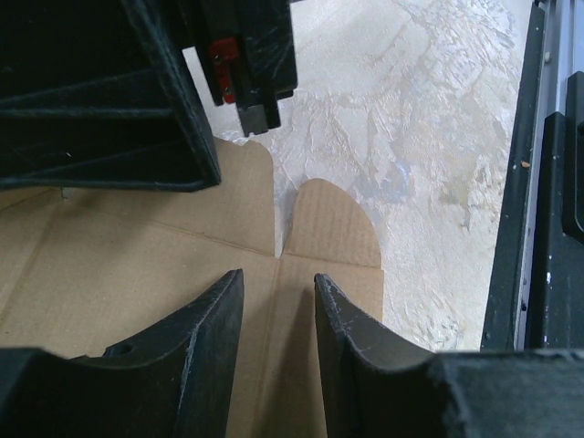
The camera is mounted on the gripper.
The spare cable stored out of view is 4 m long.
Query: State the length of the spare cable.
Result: The spare cable is 4 m long.
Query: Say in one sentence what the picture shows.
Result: A close view from a gripper shows its two dark fingers above creased brown cardboard on a pale, worn surface, with black equipment at the upper left and right.
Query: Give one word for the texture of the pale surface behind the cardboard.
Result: Mottled
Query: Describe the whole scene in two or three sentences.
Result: Two dark gripper fingers reach up from the bottom edge over a piece of tan cardboard with creases and rounded flaps. The cardboard rests on a pale, scuffed surface. A large black object with a small red part hangs into the upper left, and a dark, long structure runs along the right side.
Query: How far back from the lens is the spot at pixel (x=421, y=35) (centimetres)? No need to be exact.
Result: 28 centimeters
